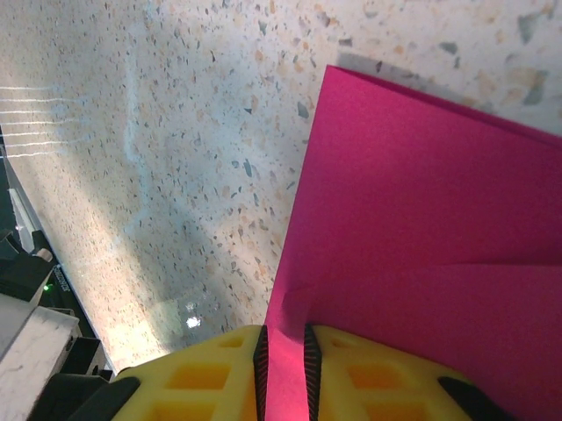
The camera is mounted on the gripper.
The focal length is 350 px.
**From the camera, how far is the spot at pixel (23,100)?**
328 mm

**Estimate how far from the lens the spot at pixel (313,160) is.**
79 mm

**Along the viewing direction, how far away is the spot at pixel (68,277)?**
363 mm

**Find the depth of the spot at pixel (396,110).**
62 mm

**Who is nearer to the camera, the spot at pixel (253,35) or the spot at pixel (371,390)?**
the spot at pixel (371,390)

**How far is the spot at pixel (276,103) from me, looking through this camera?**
86 mm

